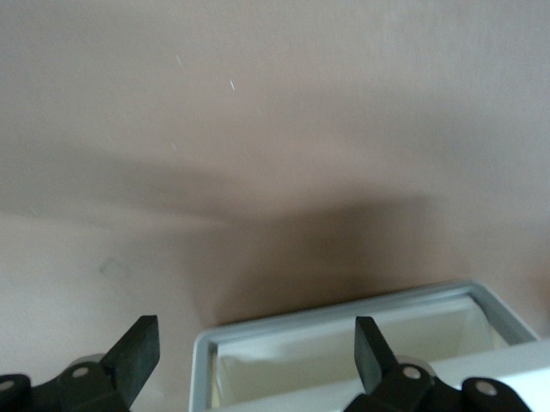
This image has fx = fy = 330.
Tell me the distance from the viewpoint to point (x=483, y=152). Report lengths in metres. Depth: 0.260 metres.
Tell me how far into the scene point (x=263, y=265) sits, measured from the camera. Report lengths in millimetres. Estimated at 295 millimetres.
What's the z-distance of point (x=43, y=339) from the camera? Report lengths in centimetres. 31.4 centimetres from the camera.
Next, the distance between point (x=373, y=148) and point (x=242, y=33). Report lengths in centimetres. They're about 12.2 centimetres apart.
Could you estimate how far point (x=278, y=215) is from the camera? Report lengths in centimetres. Somewhere near 27.0 centimetres.
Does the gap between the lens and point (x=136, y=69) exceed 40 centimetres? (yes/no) No.
